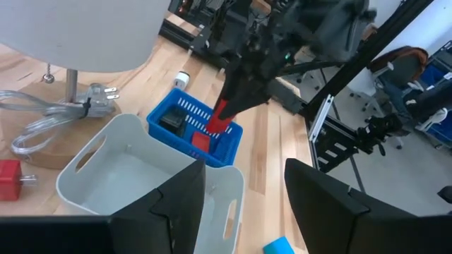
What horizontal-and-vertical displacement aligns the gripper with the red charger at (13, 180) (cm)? 23.1 left, 7.3 down
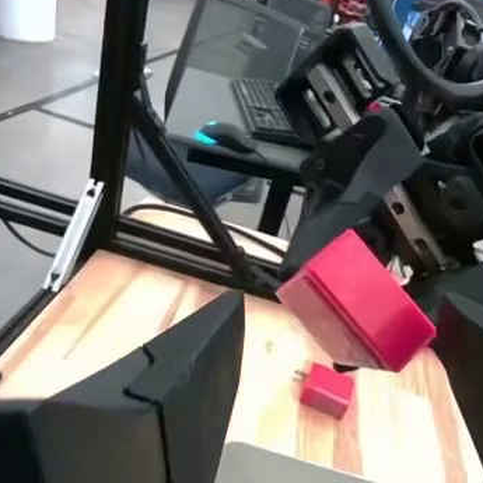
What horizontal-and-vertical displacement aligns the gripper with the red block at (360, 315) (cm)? 0.5 right, 0.3 down
